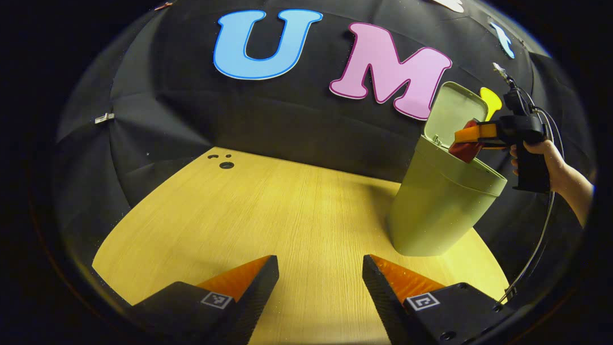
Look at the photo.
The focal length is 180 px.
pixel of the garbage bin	(442, 207)
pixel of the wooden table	(272, 213)
